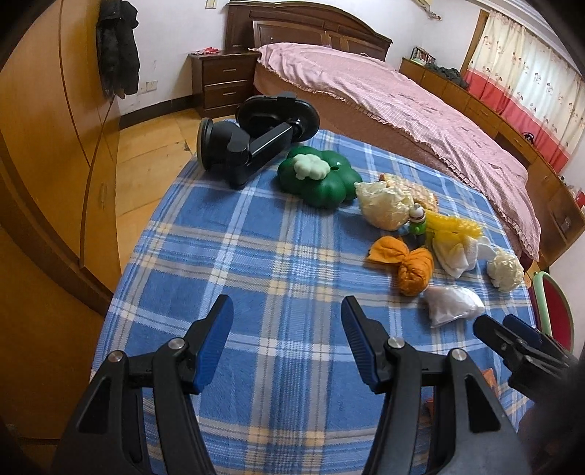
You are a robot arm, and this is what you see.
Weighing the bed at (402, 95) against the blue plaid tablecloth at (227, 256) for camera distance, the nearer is the blue plaid tablecloth.
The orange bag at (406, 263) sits 18.3 cm from the camera.
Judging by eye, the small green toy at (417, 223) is 20.8 cm from the camera.
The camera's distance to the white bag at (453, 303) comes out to 15.7 cm.
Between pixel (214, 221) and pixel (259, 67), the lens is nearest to pixel (214, 221).
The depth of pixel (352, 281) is 18.8 cm.
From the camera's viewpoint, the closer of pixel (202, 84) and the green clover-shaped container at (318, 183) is the green clover-shaped container at (318, 183).
